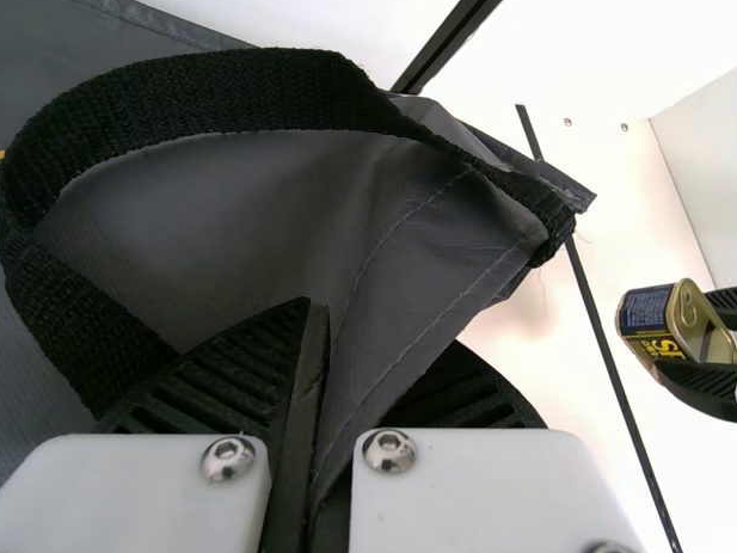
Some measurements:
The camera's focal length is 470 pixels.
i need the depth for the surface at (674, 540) around 50.1 centimetres
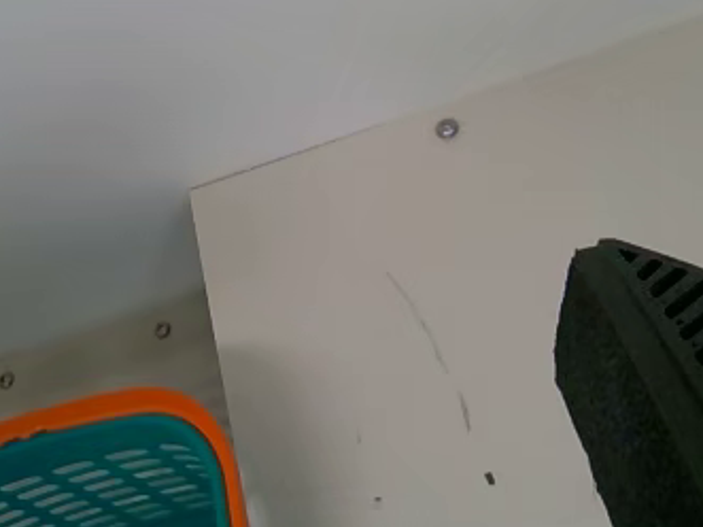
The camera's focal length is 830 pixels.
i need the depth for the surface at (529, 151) around 49.4 centimetres
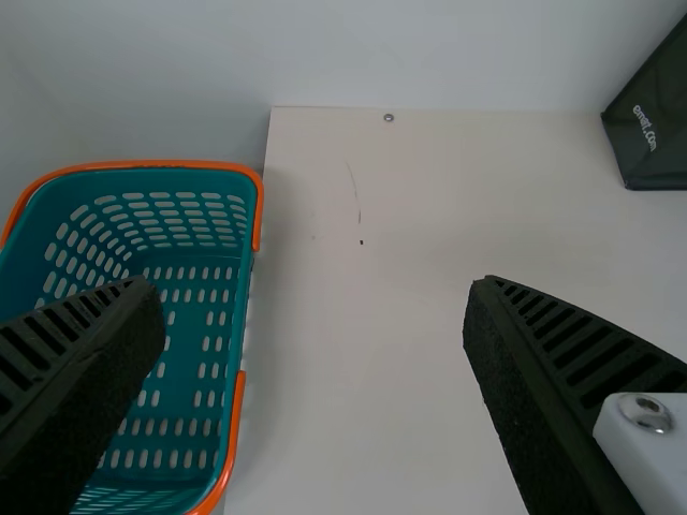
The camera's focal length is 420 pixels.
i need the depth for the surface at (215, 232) around 60.1 centimetres
